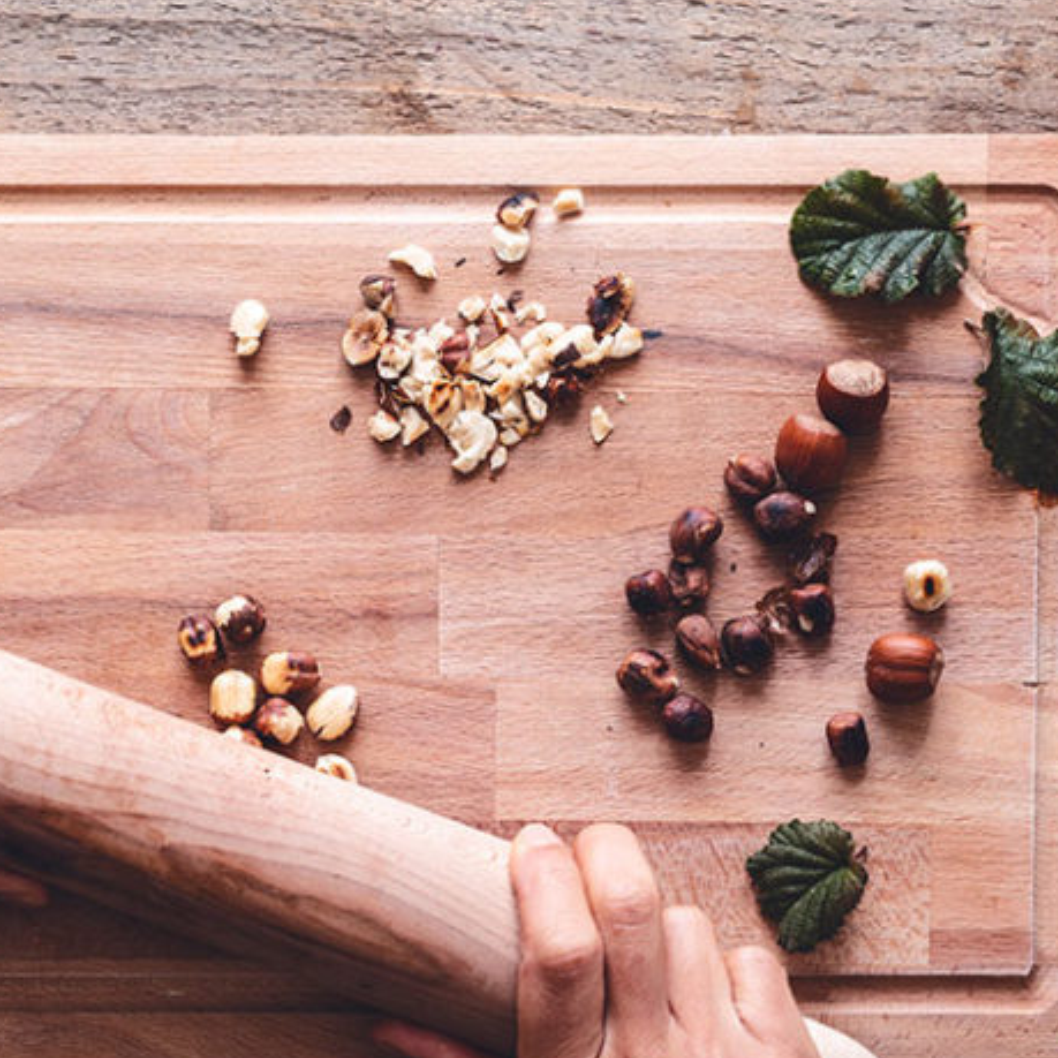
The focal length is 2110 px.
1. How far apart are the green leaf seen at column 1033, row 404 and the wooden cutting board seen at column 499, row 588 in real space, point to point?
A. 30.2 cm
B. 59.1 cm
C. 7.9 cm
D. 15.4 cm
D.
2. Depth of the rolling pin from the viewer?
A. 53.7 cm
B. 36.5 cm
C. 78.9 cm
A.
